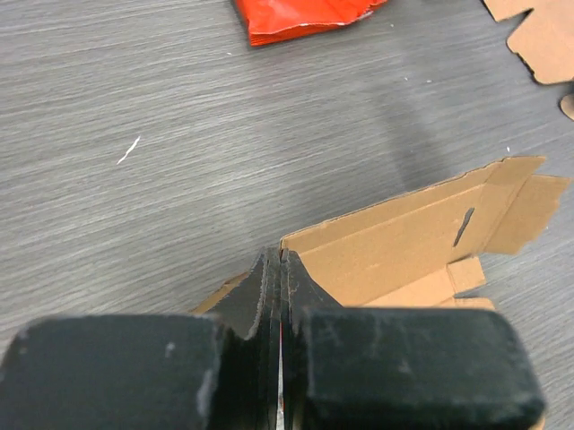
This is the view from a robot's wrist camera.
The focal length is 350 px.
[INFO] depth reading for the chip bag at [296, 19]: 0.28 meters
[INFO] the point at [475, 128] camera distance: 0.30 meters
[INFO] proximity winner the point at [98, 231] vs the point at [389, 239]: the point at [389, 239]
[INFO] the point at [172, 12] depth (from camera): 0.29 meters
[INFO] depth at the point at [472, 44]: 0.33 meters
